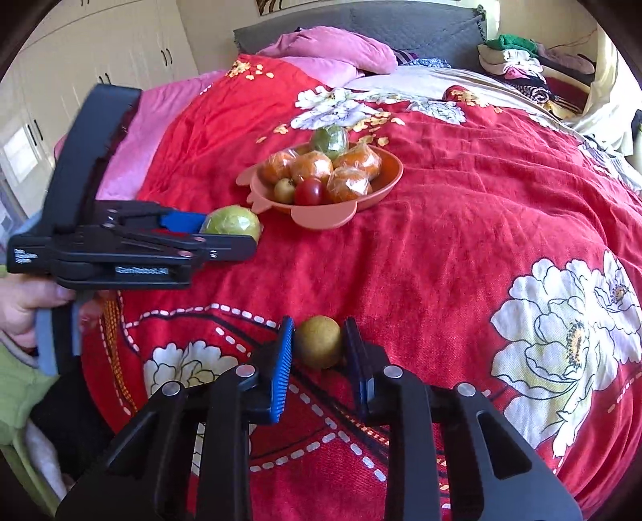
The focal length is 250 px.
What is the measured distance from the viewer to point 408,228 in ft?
0.515

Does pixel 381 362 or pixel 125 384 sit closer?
pixel 381 362

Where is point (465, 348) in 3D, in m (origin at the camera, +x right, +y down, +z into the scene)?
(0.075, 0.043, 0.104)

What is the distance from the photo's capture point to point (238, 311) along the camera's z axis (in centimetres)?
15.4

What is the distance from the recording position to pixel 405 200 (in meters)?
0.177

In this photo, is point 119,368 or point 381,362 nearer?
point 381,362

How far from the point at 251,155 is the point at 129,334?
25.3 cm

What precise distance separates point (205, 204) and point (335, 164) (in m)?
0.149

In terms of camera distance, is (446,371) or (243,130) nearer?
(446,371)

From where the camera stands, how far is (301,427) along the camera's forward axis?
100 mm

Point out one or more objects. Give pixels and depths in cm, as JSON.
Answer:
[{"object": "bowl", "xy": [317, 217], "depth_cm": 16.9}, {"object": "green fruit", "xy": [233, 223], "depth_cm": 17.6}, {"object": "small round brown fruit", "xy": [318, 341], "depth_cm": 10.9}]

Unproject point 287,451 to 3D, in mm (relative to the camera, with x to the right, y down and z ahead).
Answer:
(-14, 90, 92)

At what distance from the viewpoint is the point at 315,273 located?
16.2 centimetres

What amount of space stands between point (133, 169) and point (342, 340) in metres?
0.452

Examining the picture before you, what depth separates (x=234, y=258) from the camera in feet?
0.521

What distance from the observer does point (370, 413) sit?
0.064 meters

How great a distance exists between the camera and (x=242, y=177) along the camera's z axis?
0.246m

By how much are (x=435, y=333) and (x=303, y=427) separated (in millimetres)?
81
